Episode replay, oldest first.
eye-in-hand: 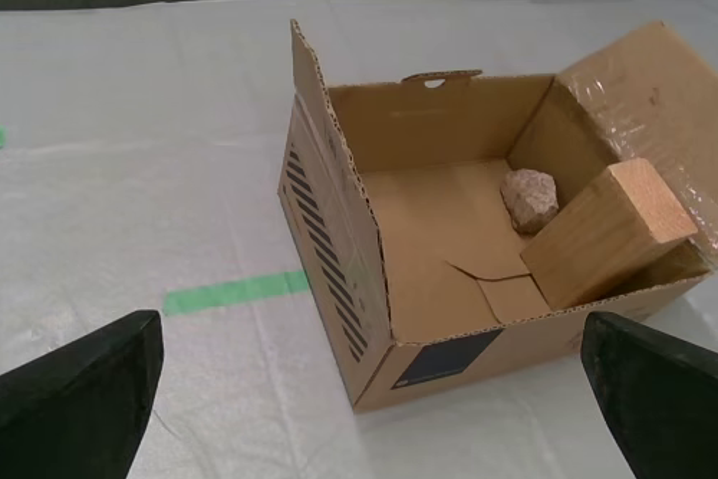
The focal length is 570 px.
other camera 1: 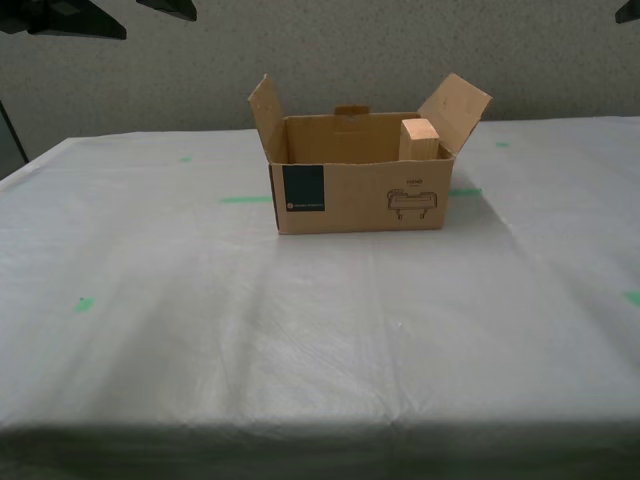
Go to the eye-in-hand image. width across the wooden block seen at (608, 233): 6.1 cm
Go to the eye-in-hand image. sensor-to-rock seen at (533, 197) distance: 43.8 cm
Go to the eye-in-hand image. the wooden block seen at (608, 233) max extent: 11.2 cm
